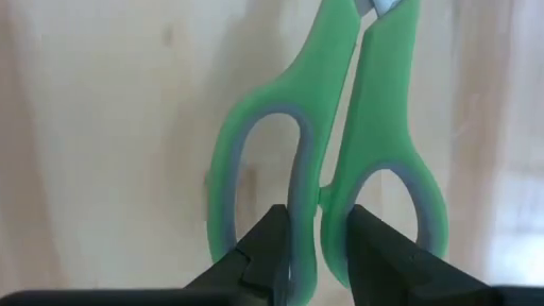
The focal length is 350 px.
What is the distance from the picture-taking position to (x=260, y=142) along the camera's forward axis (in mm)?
144

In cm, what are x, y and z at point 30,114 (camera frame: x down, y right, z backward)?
(-1.3, -7.9, -11.4)

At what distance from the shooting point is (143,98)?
0.125m

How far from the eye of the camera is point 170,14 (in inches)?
4.81

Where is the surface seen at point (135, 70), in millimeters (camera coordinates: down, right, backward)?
(-29, -48, -122)

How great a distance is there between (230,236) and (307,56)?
55 mm

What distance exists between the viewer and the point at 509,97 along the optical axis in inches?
7.51

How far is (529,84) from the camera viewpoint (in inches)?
7.66

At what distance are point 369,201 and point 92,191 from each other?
0.123 meters

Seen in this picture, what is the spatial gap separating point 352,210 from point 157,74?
82mm

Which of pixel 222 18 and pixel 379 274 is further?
pixel 222 18

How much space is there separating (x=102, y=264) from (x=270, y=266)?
94mm

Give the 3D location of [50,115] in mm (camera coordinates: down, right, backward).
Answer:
(-13, -74, -116)

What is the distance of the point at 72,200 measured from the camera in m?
0.124

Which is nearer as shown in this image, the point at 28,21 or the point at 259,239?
the point at 259,239

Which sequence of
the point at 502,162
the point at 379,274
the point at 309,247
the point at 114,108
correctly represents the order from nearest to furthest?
the point at 379,274 < the point at 309,247 < the point at 114,108 < the point at 502,162

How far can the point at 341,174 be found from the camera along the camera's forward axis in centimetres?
9.6

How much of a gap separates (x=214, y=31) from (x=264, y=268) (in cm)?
9.4

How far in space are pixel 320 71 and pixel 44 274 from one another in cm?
12.1

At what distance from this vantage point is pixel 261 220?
0.304ft

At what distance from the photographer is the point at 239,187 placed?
0.475 feet

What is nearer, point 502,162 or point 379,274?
point 379,274

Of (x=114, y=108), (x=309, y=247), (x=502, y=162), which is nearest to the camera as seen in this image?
(x=309, y=247)
